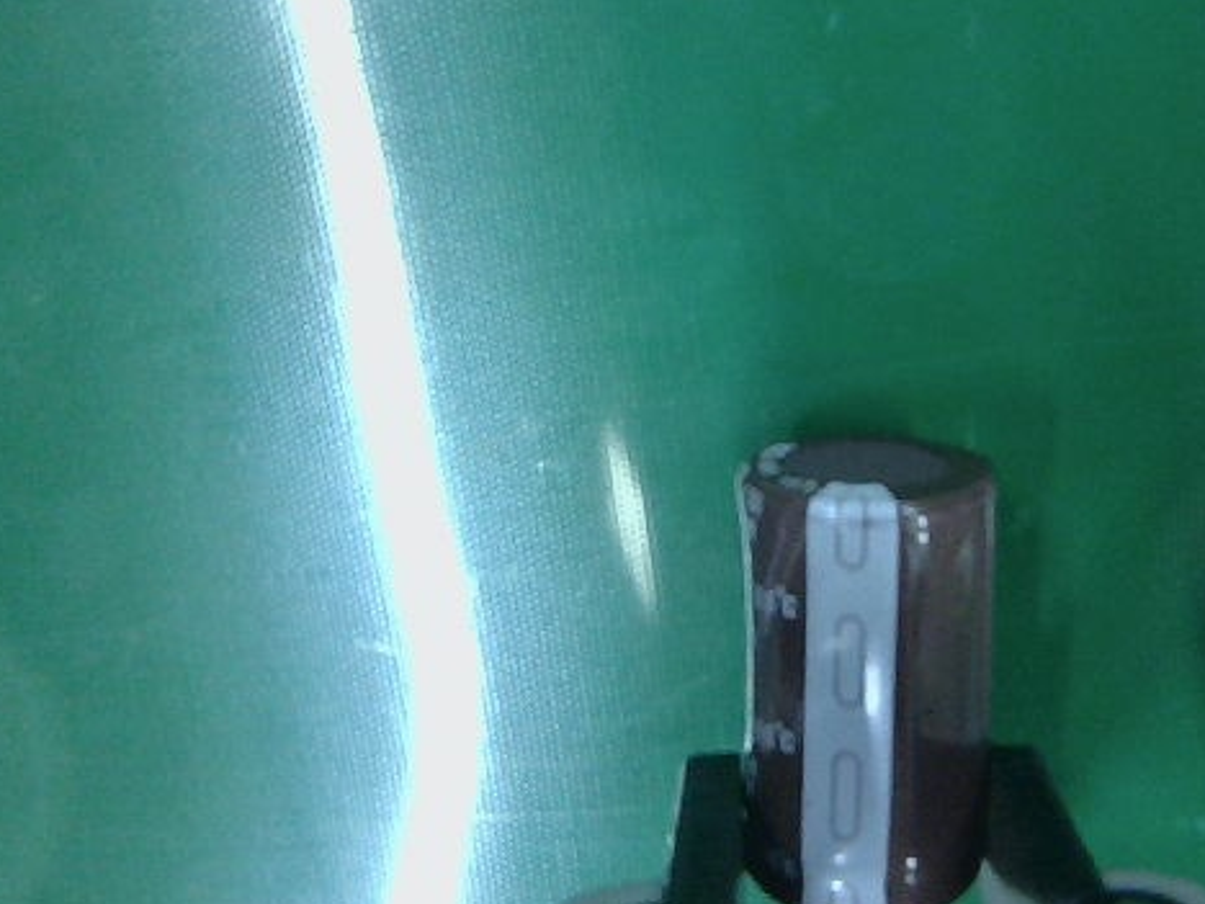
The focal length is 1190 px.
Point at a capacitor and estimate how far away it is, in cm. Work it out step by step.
Position in the image: (871, 531)
Edge pixels: (750, 683), (990, 683)
Size in pixels = 990 - 750 = 240 px
True size ~ 2.8 cm
Depth = focal length * true size / size in pixels = 1190 * 2.8 / 240 = 13.9 cm
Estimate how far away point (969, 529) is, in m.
0.133
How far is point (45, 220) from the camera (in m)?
0.157
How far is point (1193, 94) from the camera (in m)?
0.141
